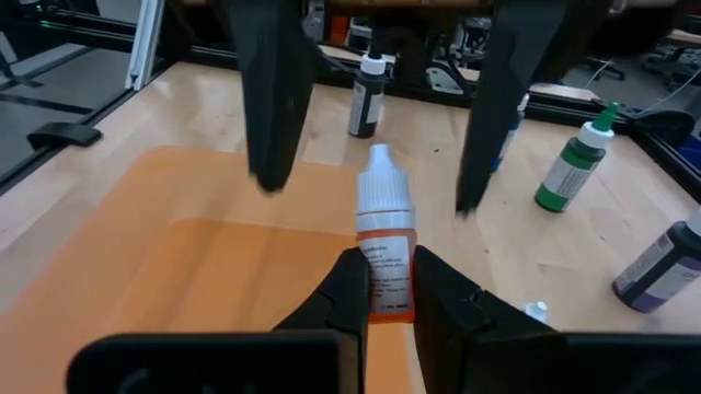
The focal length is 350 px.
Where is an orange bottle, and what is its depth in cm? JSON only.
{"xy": [386, 220], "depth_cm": 9.5}
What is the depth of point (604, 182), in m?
0.44
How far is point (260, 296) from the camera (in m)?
0.25
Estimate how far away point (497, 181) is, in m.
0.41
